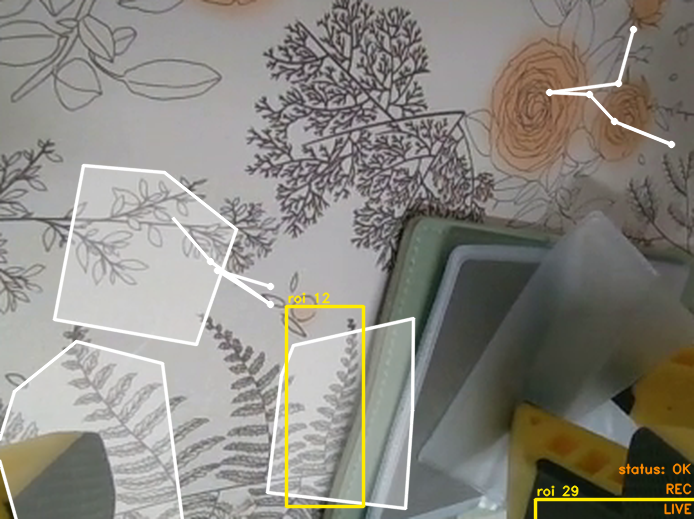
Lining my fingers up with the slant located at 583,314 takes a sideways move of 0.072m to the right.
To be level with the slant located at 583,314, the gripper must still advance 0.119m.
